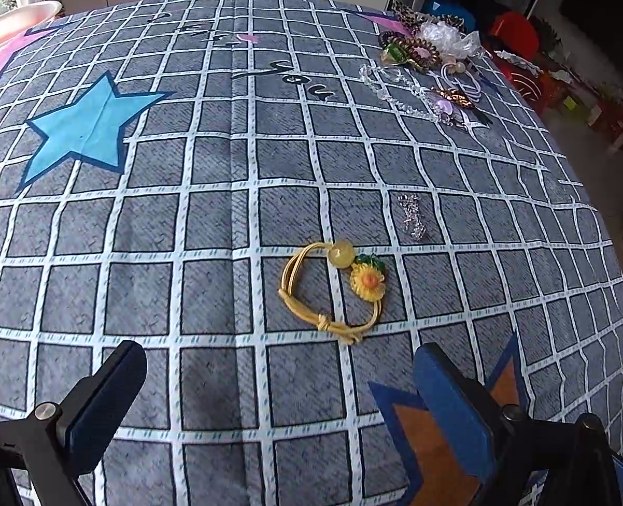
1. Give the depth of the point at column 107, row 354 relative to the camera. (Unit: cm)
about 11.9 cm
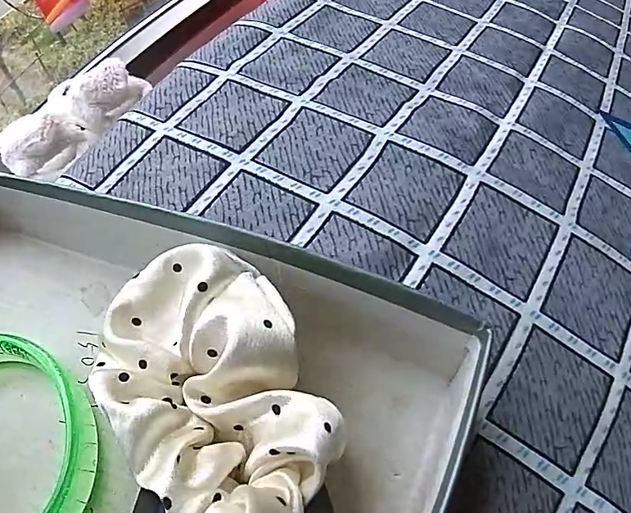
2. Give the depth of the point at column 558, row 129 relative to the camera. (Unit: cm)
about 20.8 cm
